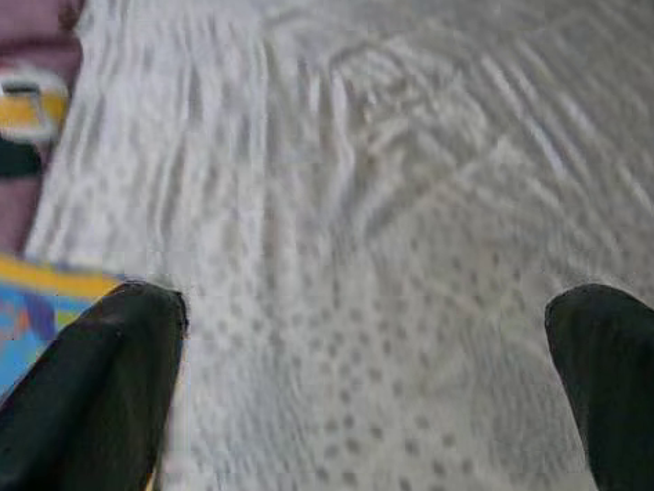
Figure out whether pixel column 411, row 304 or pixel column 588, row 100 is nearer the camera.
pixel column 411, row 304
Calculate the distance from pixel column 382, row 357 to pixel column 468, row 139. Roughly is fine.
265 millimetres
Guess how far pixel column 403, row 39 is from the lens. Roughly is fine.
645 millimetres
